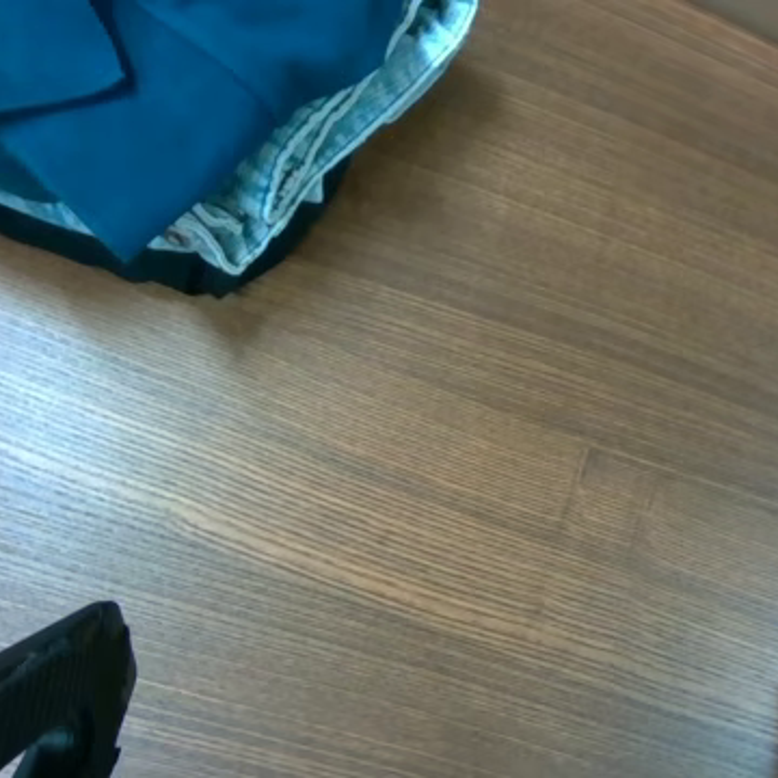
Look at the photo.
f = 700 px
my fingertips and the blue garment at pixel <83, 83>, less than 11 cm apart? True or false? false
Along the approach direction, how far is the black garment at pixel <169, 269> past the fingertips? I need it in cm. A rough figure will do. 21
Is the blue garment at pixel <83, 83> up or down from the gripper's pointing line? up
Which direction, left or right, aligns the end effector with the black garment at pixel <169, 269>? left
